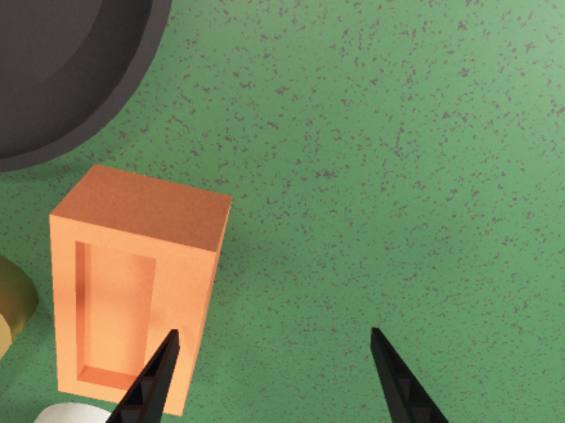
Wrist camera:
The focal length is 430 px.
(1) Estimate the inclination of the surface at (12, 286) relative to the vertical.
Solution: Roughly 0°.
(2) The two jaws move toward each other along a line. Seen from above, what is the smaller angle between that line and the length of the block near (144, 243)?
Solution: Roughly 76°.
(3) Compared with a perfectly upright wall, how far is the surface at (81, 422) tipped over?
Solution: Roughly 7°.
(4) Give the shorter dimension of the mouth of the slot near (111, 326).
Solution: Roughly 26 mm.
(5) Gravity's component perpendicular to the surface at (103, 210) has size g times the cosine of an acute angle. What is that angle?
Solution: Roughly 90°.
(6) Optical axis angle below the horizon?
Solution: Roughly 56°.
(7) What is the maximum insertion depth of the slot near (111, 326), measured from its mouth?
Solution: Roughly 7 mm.
